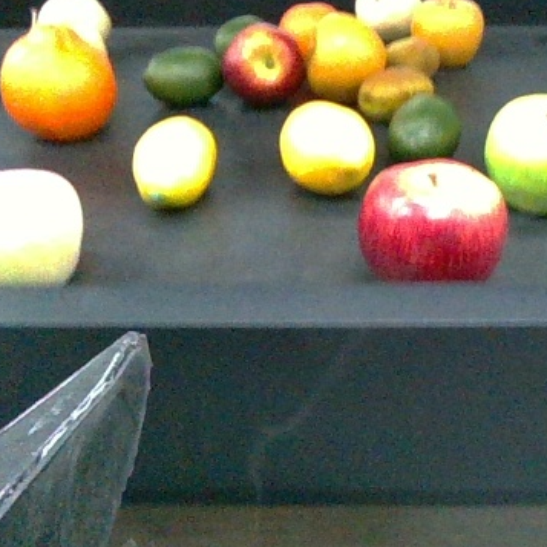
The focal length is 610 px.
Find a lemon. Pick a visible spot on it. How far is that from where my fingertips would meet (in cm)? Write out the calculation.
Where the fingertips would meet: pixel (390, 357), depth ≈ 10.0 cm
Lemon: pixel (173, 161), depth ≈ 43.9 cm
Forward = object depth - fingertip depth = 43.9 - 10.0 = 33.9 cm
Right of the fingertips ≈ -13.0 cm
Down from the fingertips ≈ -6.5 cm
Straight-line distance = √(forward² + right² + down²) = √(33.9² + (-13.0)² + (-6.5)²) = 36.9 cm
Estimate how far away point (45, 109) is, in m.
0.520
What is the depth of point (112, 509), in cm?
8.8
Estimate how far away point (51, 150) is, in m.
0.539
